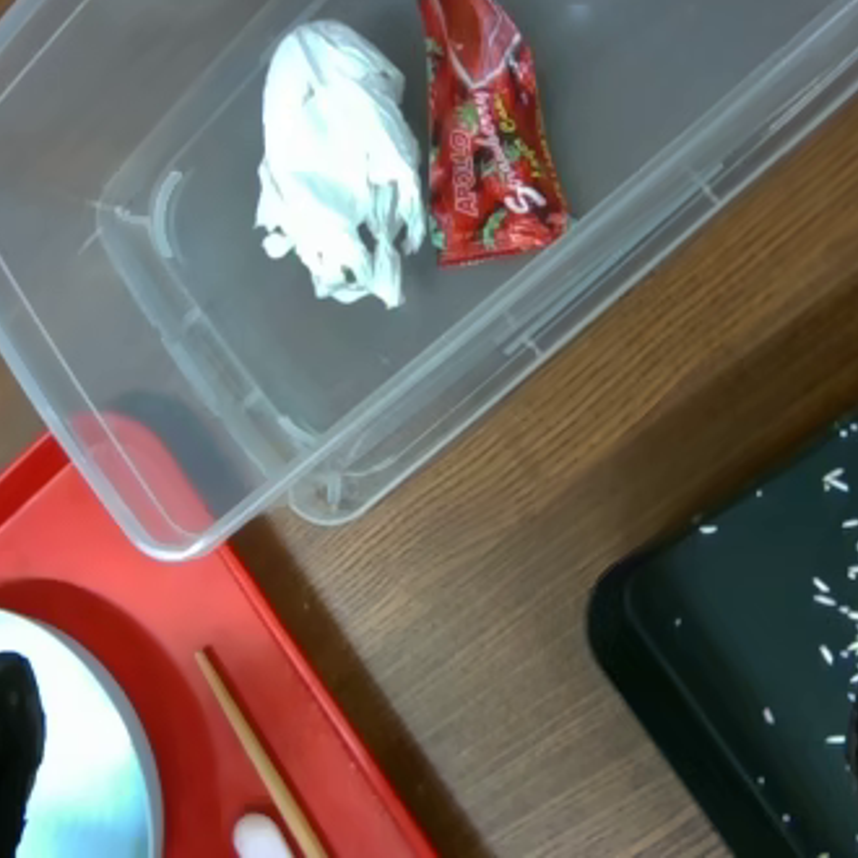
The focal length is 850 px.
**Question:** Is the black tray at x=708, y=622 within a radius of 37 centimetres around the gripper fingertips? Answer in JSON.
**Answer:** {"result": true}

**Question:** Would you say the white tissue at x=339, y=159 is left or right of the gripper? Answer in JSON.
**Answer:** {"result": "left"}

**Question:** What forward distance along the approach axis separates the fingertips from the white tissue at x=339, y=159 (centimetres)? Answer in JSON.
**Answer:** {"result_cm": 25.2}

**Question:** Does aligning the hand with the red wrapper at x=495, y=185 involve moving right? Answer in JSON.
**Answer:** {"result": true}

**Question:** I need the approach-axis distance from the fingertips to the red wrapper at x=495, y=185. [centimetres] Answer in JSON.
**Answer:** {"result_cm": 23.2}

